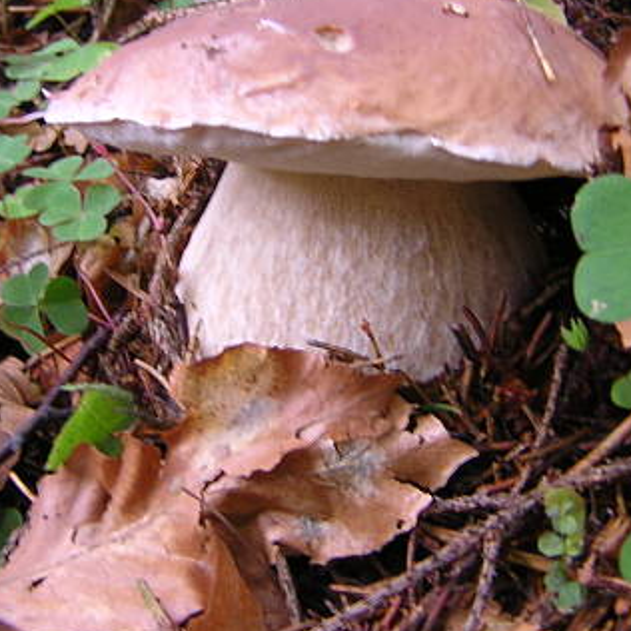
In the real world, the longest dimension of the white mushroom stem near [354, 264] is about 3.1 inches.
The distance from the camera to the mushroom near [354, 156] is 8.3 inches.
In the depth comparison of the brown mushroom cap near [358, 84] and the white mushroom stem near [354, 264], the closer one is the brown mushroom cap.
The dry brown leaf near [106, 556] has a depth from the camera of 8.9 inches.
